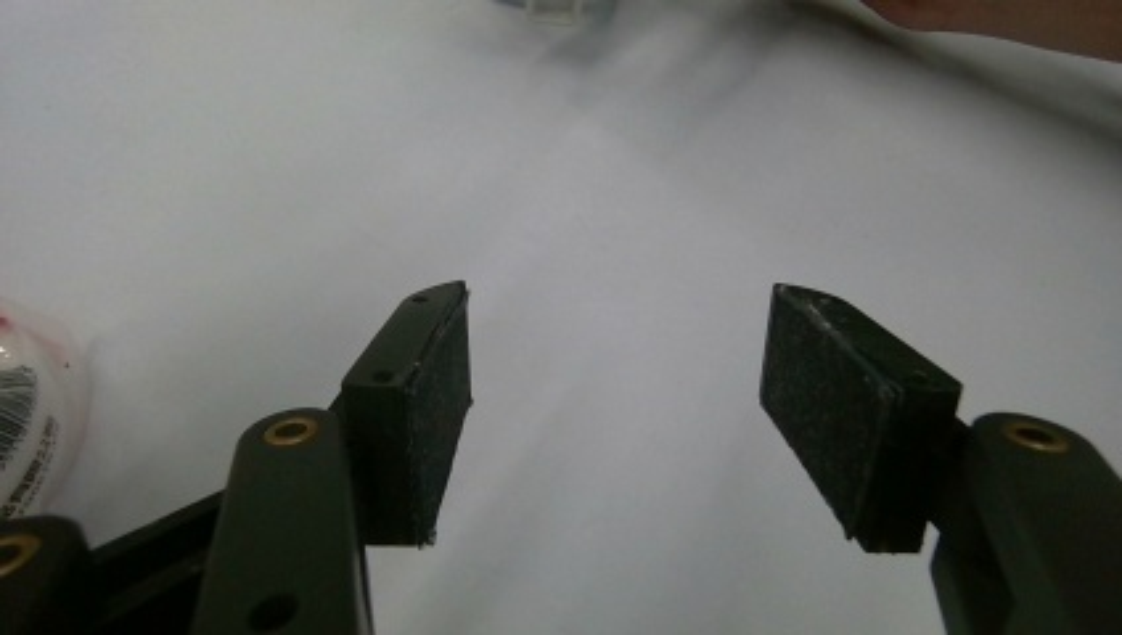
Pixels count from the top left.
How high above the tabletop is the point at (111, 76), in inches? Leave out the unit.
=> 0.0
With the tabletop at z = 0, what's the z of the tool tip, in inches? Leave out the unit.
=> 3.0
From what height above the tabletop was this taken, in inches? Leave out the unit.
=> 6.9
